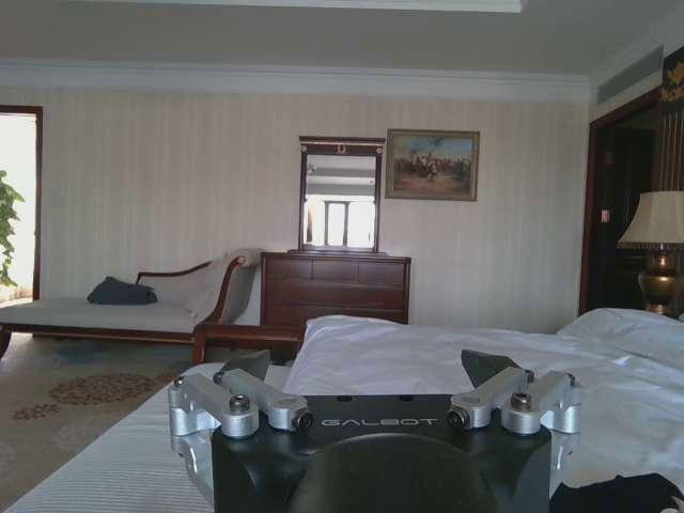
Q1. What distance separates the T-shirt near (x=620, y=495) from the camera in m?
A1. It's 0.55 m away.

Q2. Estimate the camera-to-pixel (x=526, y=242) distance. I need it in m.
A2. Around 3.72 m.

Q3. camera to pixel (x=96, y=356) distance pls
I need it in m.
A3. 3.27 m or so.

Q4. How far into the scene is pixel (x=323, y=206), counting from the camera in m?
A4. Maybe 3.70 m.

